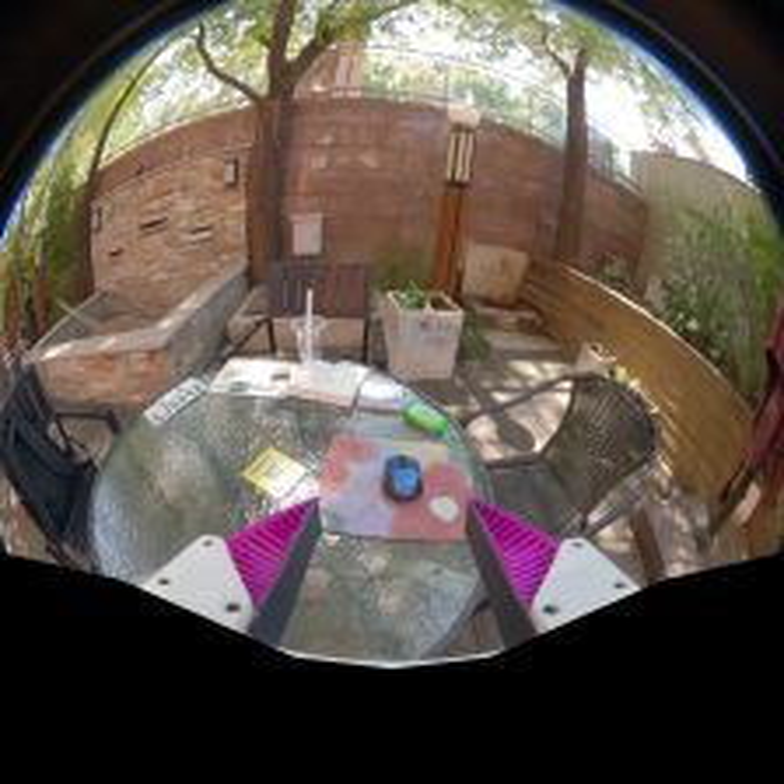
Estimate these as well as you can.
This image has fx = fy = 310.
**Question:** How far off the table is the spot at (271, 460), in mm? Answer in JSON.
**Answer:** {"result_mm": 0}

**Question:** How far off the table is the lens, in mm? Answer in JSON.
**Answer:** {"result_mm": 410}

